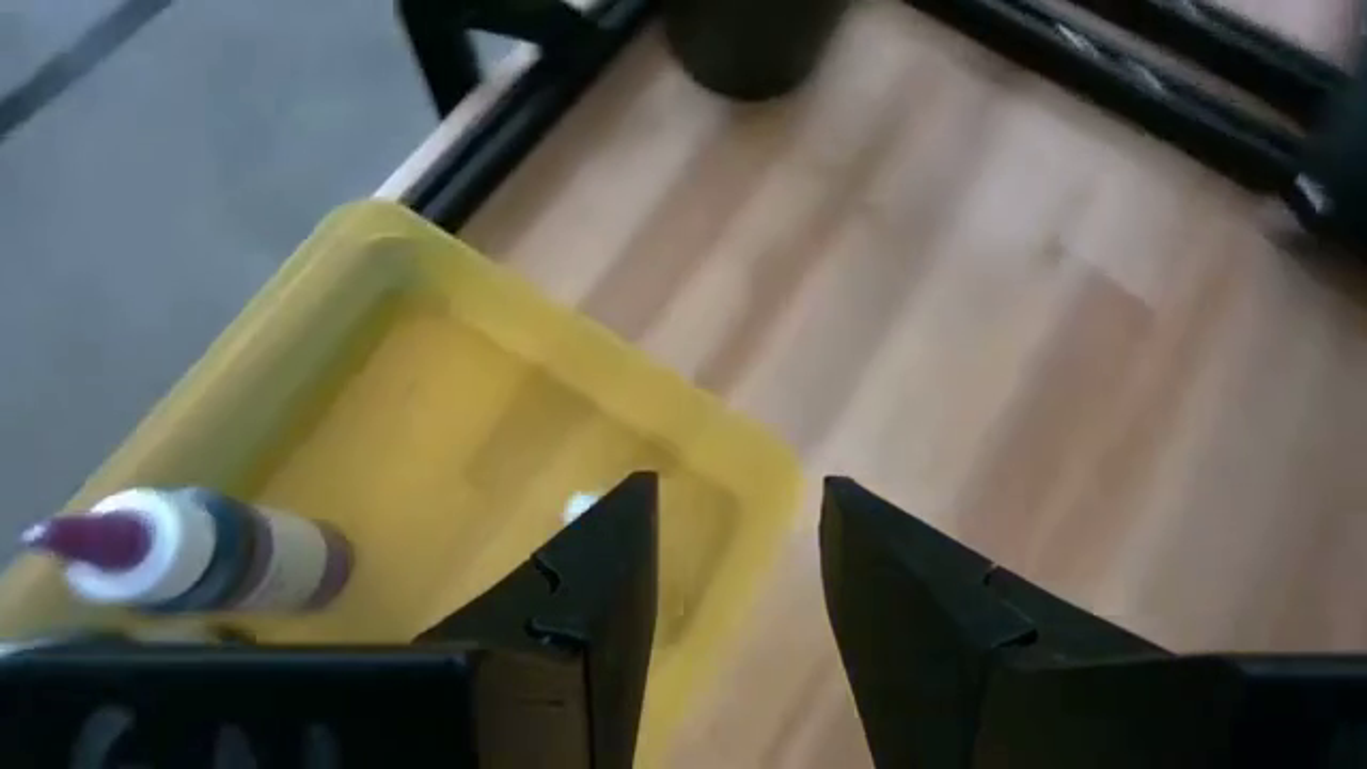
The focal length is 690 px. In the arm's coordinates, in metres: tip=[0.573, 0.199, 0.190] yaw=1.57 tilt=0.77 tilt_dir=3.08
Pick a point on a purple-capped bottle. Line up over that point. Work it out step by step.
Purple-capped bottle: at (182, 554)
Spot straight below the gripper: (691, 620)
Gap right in the picture ~ -0.135 m
Gap up in the picture ~ 0.006 m
Picture right, in the arm's axes = (cos(yaw), sin(yaw)) = (cos(1.57), sin(1.57)) = (0.001, 1.000)
Picture up, in the arm's axes = (-sin(yaw), cos(yaw)) = (-1.000, 0.001)
Move = gap right * picture right + gap up * picture up = -0.135 * (0.001, 1.000) + 0.006 * (-1.000, 0.001) = (-0.006, -0.135) m
New position = tip + move = (0.573, 0.199) + (-0.006, -0.135) = (0.567, 0.064) m
Length of the move = sqrt((-0.006)**2 + (-0.135)**2) = 0.135 m
Already lined up (within 0.02 m)? 0.135 >= 0.02, so no
